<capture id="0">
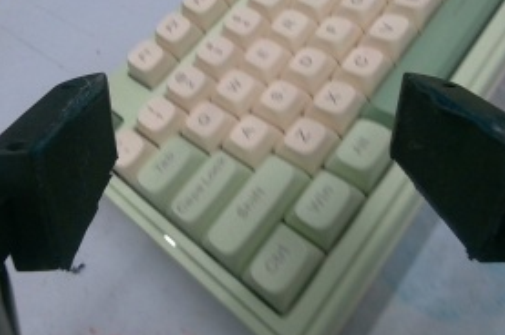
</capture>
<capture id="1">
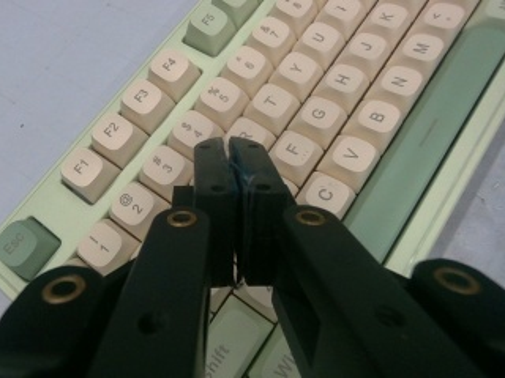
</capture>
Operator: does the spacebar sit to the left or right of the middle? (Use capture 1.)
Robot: right
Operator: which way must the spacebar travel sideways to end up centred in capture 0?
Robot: left
